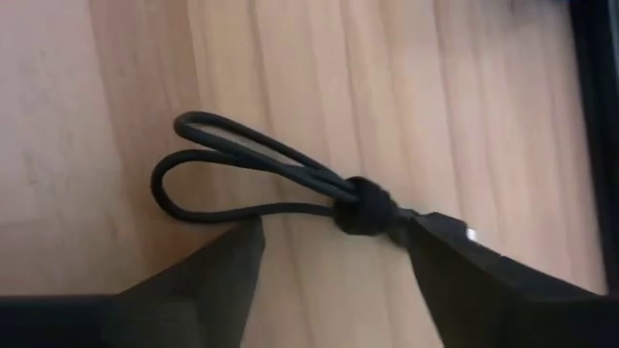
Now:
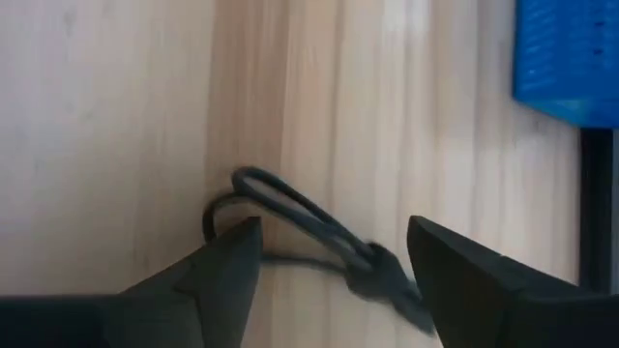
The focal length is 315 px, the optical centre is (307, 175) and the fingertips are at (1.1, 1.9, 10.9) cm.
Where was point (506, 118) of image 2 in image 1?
[473, 8]
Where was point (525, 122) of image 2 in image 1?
[498, 7]
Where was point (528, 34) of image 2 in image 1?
out of view
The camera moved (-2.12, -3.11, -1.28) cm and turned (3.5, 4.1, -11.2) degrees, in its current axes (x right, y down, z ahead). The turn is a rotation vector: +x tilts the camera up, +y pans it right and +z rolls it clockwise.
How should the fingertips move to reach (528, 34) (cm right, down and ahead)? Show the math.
Same point in image 1: out of view, so can't triangulate
Depth by eye ≈ 18.2 cm
Right of the camera ≈ 13.0 cm
Down from the camera ≈ -8.3 cm
From the fingertips = (right, down, depth) - fingertips = (13.0, -8.3, 18.2) - (1.1, 1.9, 10.9) = (11.9, -10.2, 7.3) cm
Between the fingers? no
